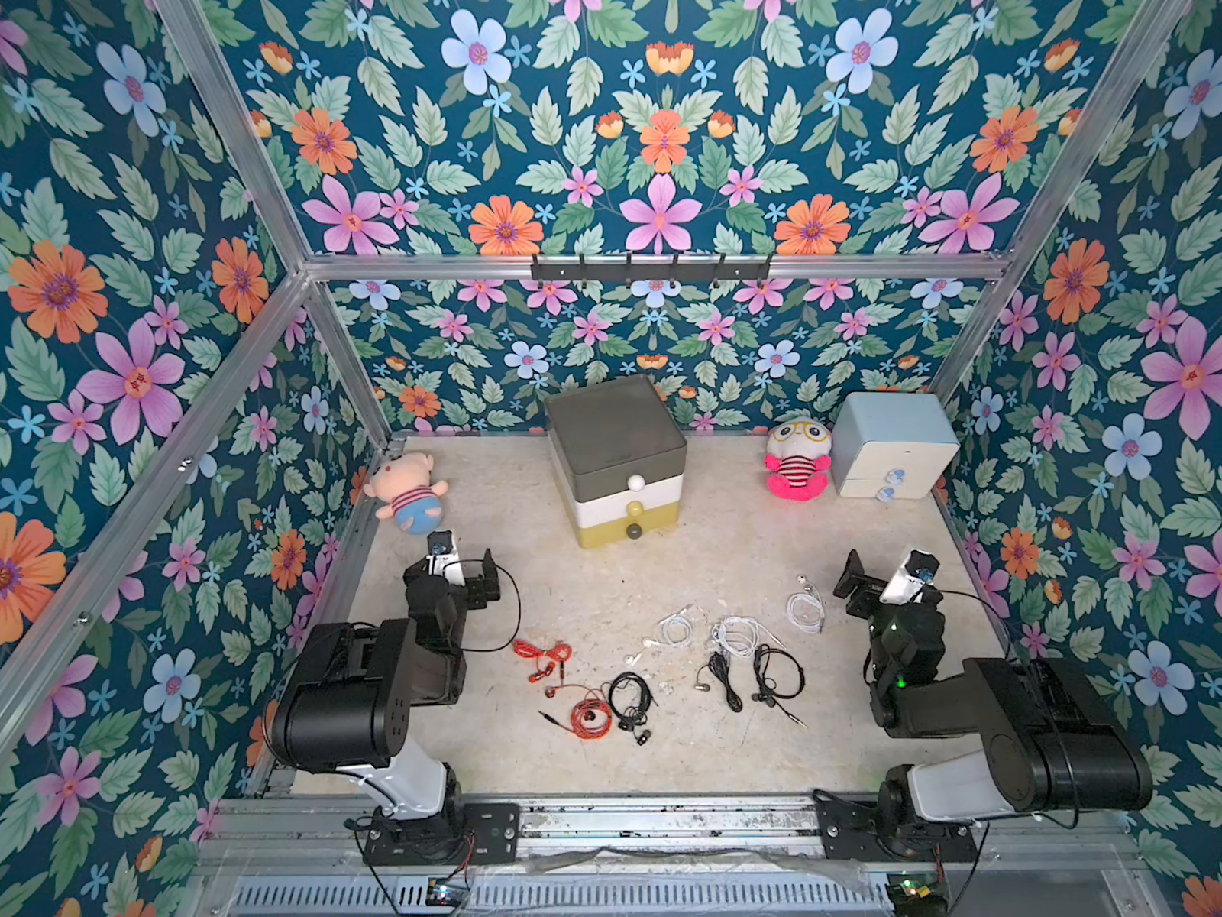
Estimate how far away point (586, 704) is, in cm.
84.9
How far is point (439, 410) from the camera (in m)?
1.22
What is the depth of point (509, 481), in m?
1.15
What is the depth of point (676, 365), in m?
1.14
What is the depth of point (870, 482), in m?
1.08
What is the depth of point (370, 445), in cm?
124.7
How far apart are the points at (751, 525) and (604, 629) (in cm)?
35.7
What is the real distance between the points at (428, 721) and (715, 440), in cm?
77.1
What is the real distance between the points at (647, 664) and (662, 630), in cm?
6.2
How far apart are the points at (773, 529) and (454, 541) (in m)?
0.60
